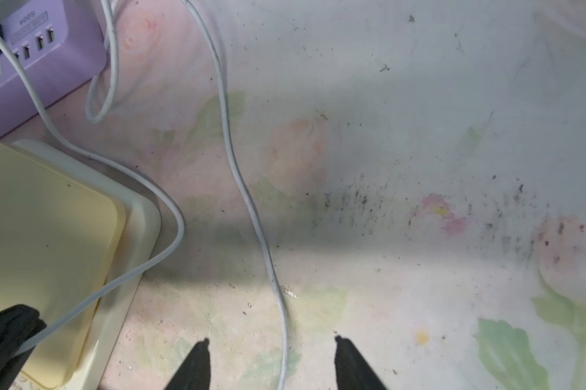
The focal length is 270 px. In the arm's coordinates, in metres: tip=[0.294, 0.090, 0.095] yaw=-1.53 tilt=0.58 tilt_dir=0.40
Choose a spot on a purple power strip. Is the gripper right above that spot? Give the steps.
Purple power strip: pixel (51, 32)
Where the gripper would land: (297, 290)
Offset right in the picture ~ -0.170 m
Offset up in the picture ~ 0.166 m
Picture right, in the arm's axes = (cos(yaw), sin(yaw)) = (cos(-1.53), sin(-1.53)) = (0.041, -0.999)
Picture up, in the arm's axes = (-sin(yaw), cos(yaw)) = (0.999, 0.041)
Move = offset right * picture right + offset up * picture up = -0.170 * (0.041, -0.999) + 0.166 * (0.999, 0.041) = (0.159, 0.177) m
Target = tip + move = (0.294, 0.090) + (0.159, 0.177) = (0.453, 0.267) m
Distance to move = sqrt(0.159**2 + 0.177**2) = 0.238 m
Lined up (within 0.02 m)? 0.238 >= 0.02, so no
